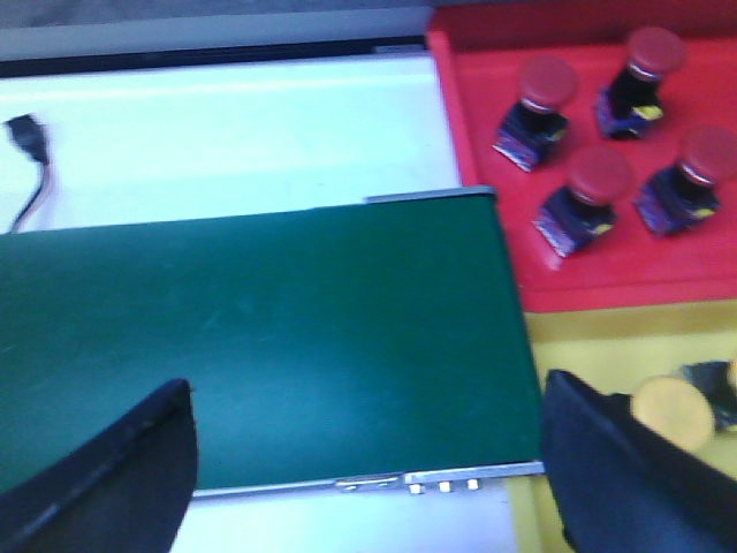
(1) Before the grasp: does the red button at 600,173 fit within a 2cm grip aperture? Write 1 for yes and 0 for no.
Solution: 0
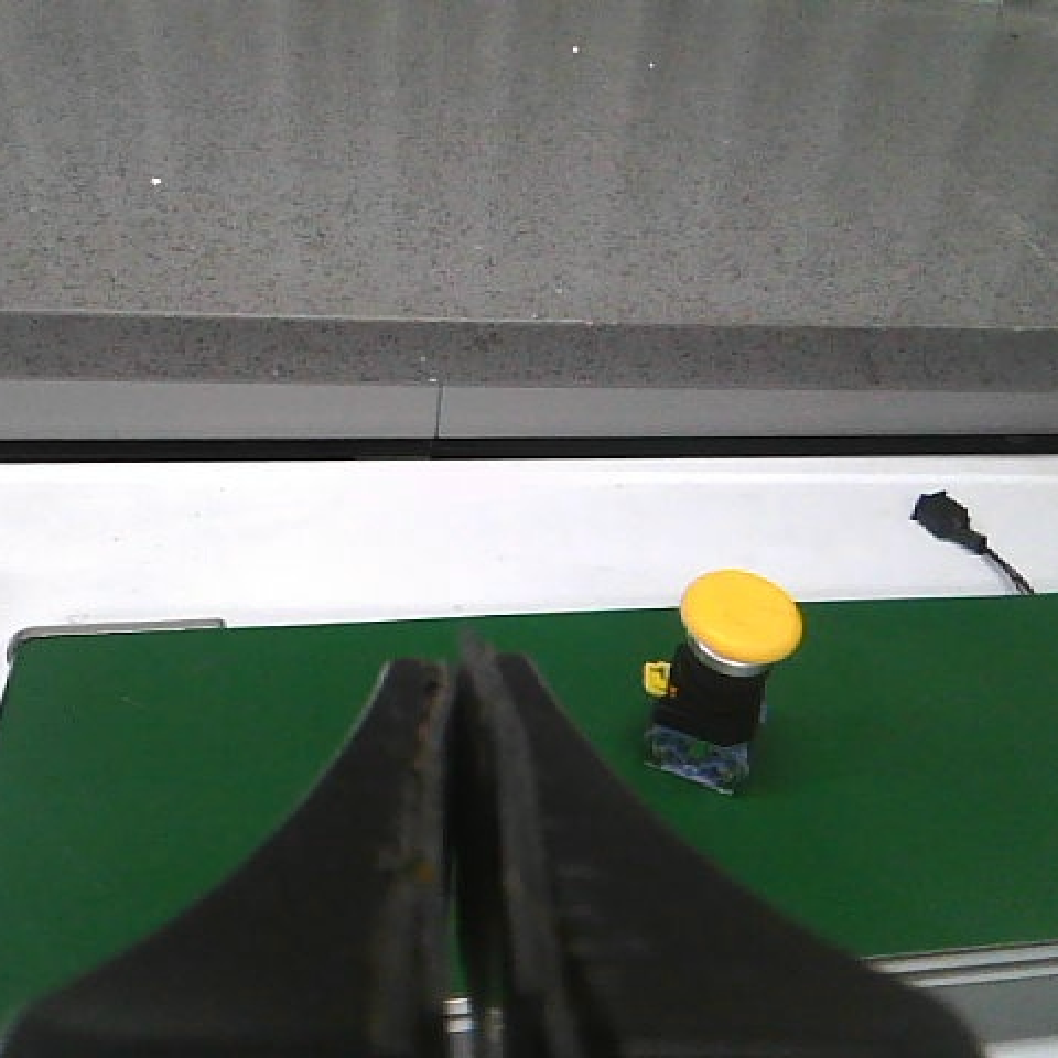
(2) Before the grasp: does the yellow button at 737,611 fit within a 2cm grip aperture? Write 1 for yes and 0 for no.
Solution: 0
